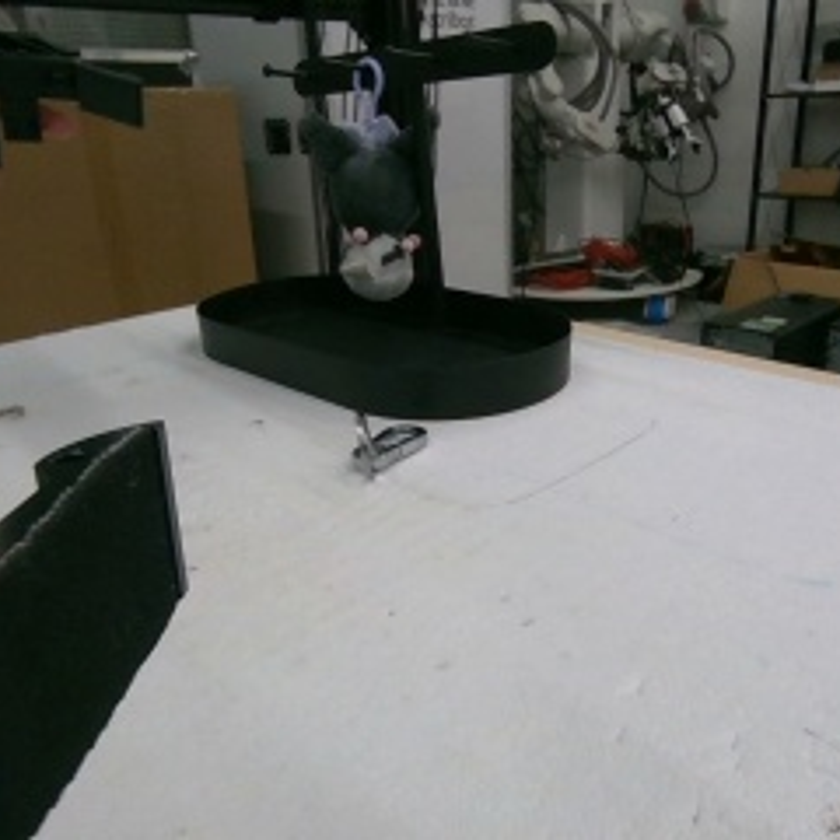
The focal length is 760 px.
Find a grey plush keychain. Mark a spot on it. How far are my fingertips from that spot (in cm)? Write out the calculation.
Where the fingertips would meet: pixel (519, 463), depth: about 11.2 cm
Grey plush keychain: pixel (362, 148), depth: about 50.8 cm
Ahead = object depth - fingertip depth = 50.8 - 11.2 = 39.6 cm
Right of the fingertips: about -7.3 cm
Down from the fingertips: about -18.7 cm
Distance = sqrt(ahead^2 + right^2 + down^2) = sqrt(39.6^2 + (-7.3)^2 + (-18.7)^2) = 44.4 cm
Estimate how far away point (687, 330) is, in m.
2.853
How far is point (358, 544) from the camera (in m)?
0.290
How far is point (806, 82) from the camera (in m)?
2.891
